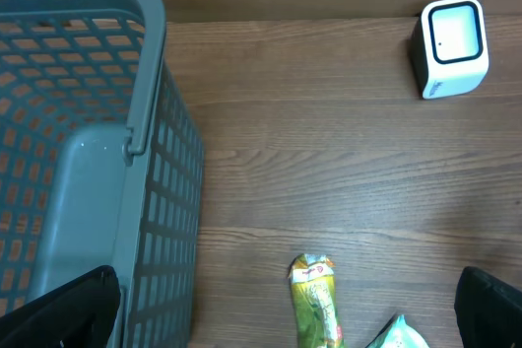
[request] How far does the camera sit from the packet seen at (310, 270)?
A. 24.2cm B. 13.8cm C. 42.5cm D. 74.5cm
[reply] C
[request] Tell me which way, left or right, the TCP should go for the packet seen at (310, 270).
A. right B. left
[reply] A
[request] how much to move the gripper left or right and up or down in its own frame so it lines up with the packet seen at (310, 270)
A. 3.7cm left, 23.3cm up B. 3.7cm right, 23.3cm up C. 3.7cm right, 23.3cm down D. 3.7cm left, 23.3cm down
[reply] C
